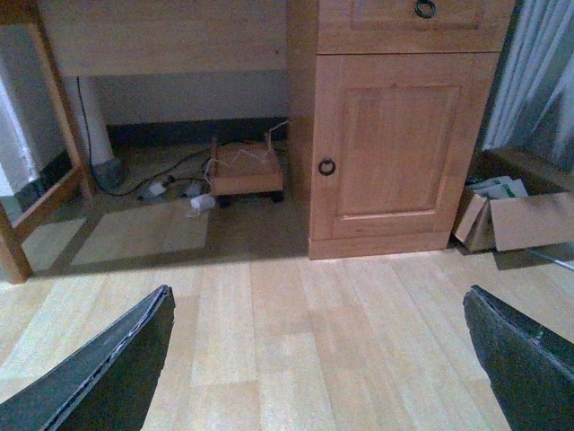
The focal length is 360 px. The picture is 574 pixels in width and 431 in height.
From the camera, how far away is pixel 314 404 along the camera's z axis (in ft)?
2.090

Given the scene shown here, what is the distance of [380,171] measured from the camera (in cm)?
91.9

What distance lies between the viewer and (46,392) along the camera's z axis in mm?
63

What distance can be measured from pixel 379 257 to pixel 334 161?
1.038ft

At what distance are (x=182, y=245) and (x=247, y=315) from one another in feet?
1.196

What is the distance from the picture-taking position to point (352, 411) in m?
0.625

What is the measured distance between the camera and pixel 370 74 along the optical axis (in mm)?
791

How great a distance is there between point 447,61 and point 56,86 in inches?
47.19

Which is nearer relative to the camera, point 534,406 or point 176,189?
point 534,406

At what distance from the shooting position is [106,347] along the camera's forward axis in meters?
0.074

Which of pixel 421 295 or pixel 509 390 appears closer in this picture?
pixel 509 390

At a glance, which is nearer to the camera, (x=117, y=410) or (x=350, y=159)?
(x=117, y=410)

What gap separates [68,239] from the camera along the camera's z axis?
1119 mm

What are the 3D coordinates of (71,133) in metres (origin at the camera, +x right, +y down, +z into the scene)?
(-0.770, -0.308, 1.263)

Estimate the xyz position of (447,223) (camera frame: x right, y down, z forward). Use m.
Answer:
(0.453, 0.009, 1.010)

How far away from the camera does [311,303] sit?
85.4 cm

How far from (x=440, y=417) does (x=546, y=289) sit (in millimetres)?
491
